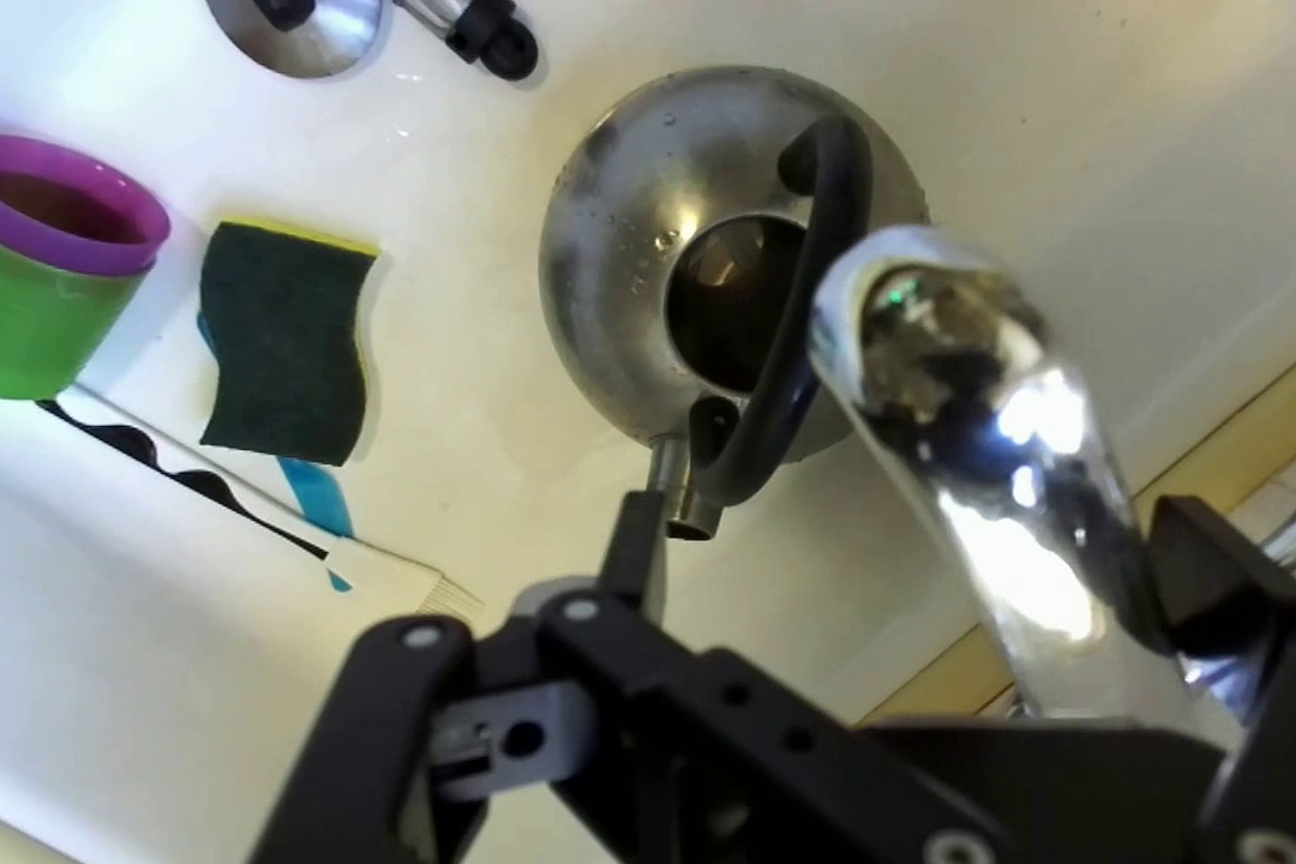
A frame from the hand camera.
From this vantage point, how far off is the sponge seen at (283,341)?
17.2 in
